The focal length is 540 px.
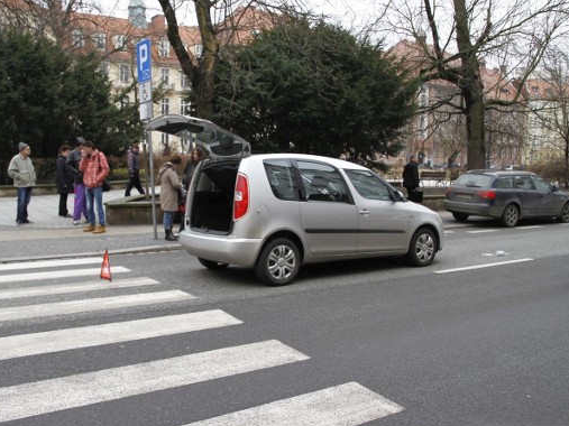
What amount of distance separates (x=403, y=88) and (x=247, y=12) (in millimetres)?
7872

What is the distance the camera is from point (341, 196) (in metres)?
7.73

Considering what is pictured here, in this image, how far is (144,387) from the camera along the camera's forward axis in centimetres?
383

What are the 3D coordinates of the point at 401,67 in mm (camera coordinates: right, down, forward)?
(4456, -5561, 20853)

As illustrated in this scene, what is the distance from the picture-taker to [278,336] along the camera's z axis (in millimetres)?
5045

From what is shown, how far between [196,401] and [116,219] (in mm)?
9899

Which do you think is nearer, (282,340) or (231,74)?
(282,340)

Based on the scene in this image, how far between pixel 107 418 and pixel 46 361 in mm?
1222

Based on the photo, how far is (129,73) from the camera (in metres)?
51.1

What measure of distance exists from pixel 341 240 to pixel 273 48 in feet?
37.2

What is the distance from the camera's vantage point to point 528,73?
21704 millimetres

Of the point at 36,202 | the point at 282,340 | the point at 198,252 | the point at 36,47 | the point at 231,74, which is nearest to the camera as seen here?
the point at 282,340

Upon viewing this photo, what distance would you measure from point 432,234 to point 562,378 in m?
4.78

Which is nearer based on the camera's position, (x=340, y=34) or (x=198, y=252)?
(x=198, y=252)

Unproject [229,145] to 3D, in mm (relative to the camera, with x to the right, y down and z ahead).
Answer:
(-985, -1214, 9620)

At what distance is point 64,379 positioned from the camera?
393 centimetres

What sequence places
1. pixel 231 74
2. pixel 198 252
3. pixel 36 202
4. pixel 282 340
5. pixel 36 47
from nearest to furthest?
1. pixel 282 340
2. pixel 198 252
3. pixel 231 74
4. pixel 36 202
5. pixel 36 47

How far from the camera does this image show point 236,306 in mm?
6084

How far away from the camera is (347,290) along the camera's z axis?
702 centimetres

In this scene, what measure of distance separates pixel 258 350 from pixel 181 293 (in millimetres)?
2290

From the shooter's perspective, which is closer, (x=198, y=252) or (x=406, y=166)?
(x=198, y=252)

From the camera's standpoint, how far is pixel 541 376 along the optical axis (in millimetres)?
4264

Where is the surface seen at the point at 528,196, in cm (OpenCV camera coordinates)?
(686, -46, 1553)
